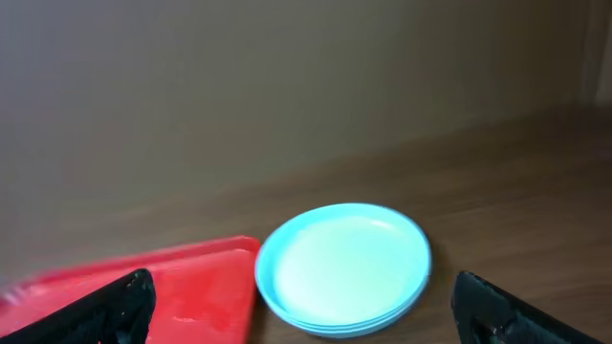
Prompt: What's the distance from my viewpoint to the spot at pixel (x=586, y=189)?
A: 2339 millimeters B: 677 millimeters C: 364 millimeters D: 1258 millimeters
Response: C: 364 millimeters

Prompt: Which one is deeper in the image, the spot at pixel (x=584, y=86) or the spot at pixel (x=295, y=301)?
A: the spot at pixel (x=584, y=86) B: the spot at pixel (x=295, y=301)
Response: A: the spot at pixel (x=584, y=86)

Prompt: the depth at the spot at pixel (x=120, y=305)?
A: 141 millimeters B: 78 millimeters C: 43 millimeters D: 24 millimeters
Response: B: 78 millimeters

